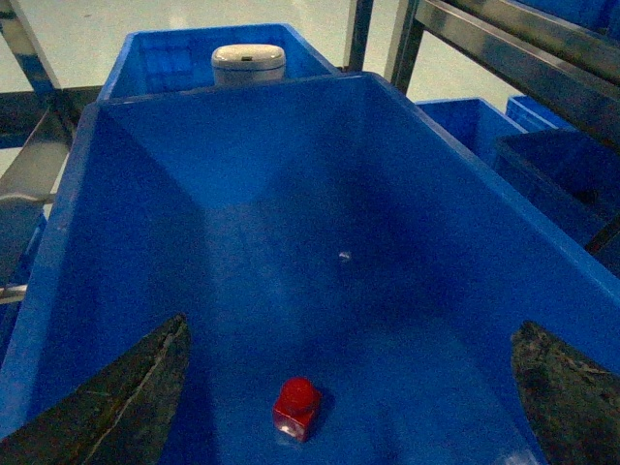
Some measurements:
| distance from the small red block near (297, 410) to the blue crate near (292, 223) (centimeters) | 28.6 |
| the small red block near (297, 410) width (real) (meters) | 0.033 |
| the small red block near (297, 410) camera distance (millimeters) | 300 |
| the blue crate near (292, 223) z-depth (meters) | 0.539 |
